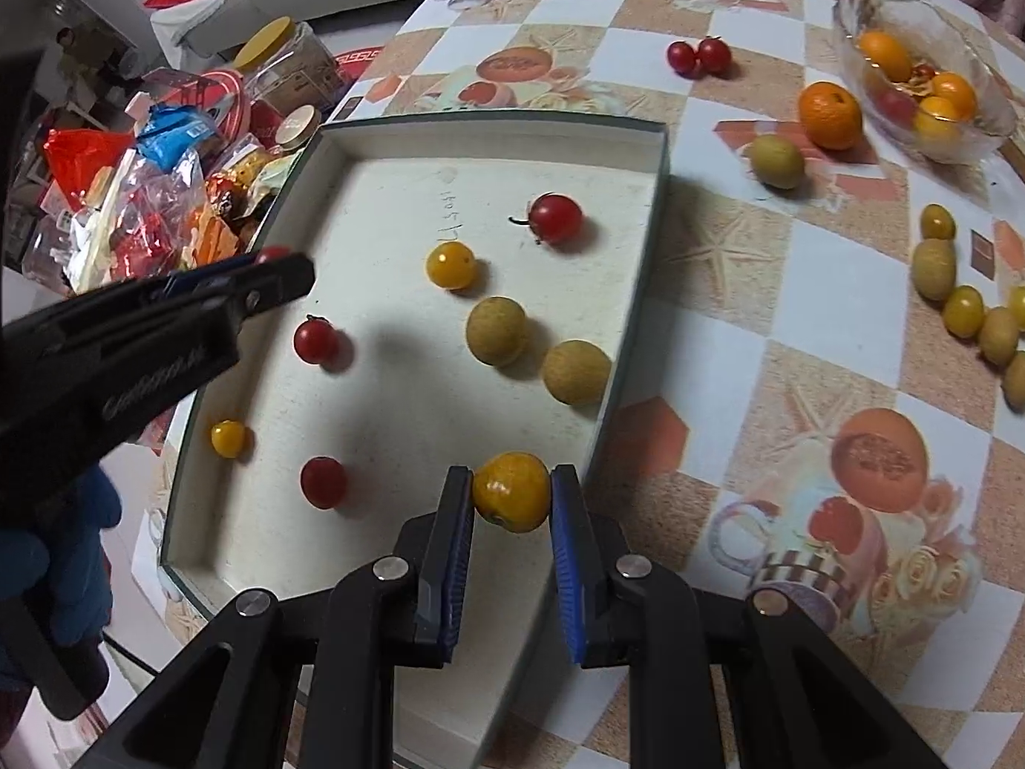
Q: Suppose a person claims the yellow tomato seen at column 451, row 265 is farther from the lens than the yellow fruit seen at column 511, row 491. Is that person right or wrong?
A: Right
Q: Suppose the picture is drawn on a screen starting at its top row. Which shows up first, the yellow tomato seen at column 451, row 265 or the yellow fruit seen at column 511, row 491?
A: The yellow tomato
